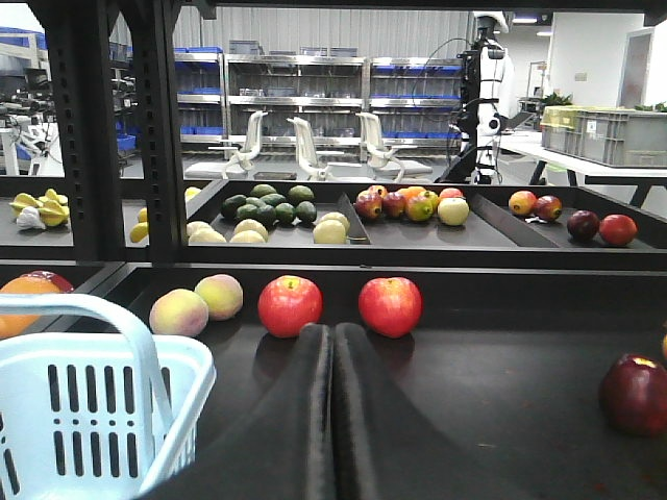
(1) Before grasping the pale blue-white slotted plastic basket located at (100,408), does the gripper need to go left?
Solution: Yes.
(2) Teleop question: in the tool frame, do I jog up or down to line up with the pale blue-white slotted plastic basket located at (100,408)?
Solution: Down.
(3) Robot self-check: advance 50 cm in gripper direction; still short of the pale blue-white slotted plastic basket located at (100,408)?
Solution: No.
